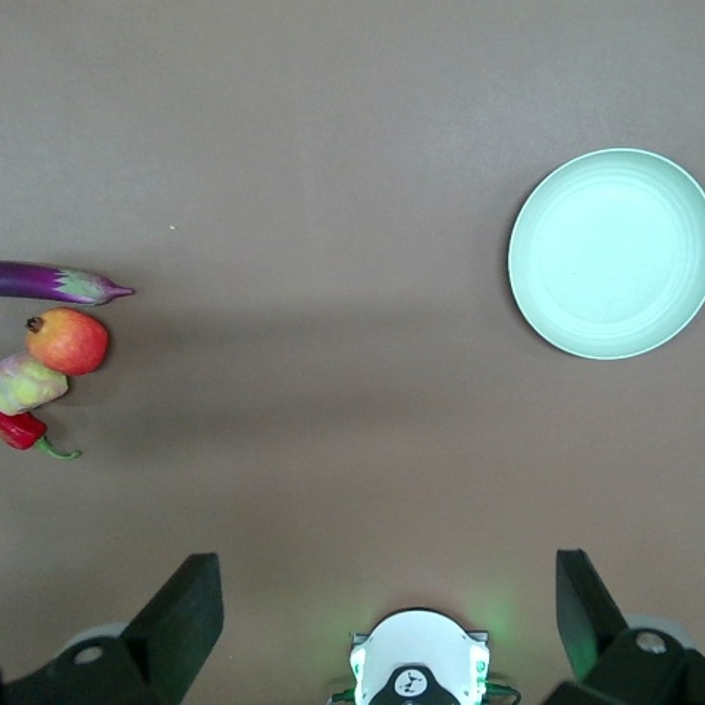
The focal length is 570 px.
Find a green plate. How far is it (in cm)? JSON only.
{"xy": [614, 256], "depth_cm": 62.2}
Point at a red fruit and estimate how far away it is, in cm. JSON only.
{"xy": [68, 341], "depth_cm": 62.3}
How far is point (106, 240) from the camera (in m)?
0.652
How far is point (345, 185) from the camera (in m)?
0.622
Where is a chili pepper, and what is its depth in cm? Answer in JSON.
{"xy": [22, 432], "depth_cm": 68.0}
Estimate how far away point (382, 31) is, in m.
0.582
